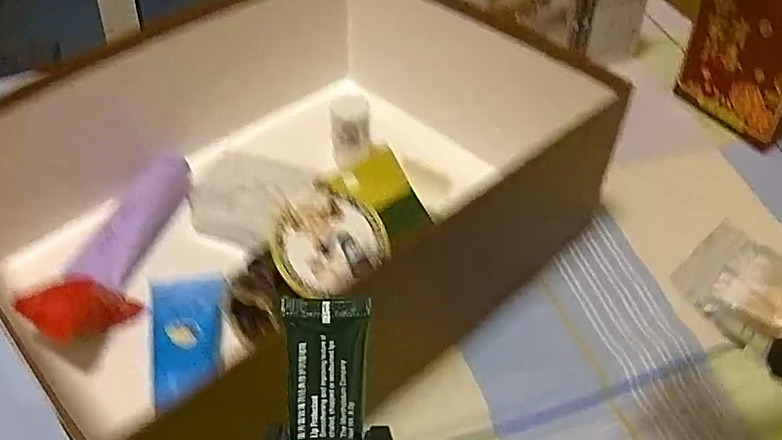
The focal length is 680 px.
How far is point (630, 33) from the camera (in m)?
0.54
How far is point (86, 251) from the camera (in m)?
0.40
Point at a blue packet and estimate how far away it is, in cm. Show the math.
Position in the image: (183, 343)
Edge pixels: (149, 343), (222, 343)
Size in pixels = 222 - 149 = 73 px
Actual size: about 4.1 cm
Distance from the camera = focal length * actual size / size in pixels = 680 * 4.1 / 73 = 38.2 cm
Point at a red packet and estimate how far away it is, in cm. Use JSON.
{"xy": [74, 311], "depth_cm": 34.1}
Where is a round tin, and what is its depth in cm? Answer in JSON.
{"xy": [332, 243], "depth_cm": 36.1}
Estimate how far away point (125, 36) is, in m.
0.38
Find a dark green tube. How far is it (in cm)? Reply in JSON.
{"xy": [325, 416], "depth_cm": 13.2}
